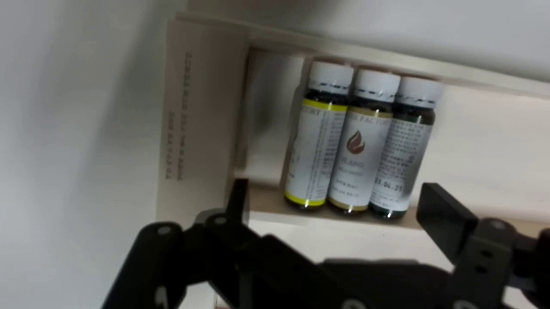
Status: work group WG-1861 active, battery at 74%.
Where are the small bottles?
The small bottles are side by side in the open box.
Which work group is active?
The active work group is WG-1861.
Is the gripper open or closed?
The gripper is open.
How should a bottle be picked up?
Gently, keeping it upright.
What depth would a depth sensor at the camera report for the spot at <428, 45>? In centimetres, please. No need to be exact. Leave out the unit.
18
